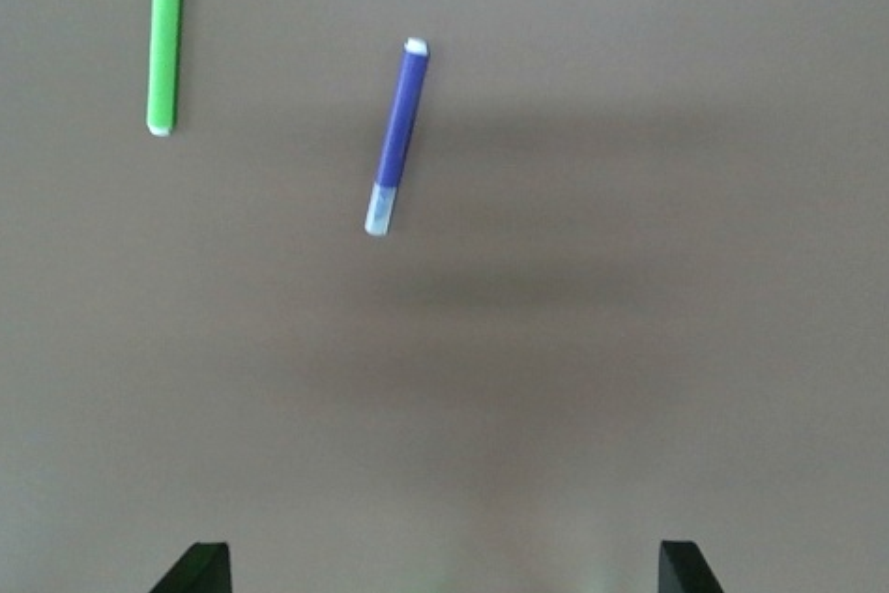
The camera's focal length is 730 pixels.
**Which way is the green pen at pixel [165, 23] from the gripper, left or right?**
left

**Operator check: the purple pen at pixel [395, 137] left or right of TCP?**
left

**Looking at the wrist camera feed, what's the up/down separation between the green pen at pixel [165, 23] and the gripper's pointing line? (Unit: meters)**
up: 0.200 meters

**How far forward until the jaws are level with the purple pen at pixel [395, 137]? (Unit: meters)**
~0.324 meters

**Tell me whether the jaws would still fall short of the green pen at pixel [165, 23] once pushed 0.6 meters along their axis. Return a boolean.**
false

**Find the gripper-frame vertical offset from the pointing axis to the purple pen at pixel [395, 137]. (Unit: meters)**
up: 0.131 meters

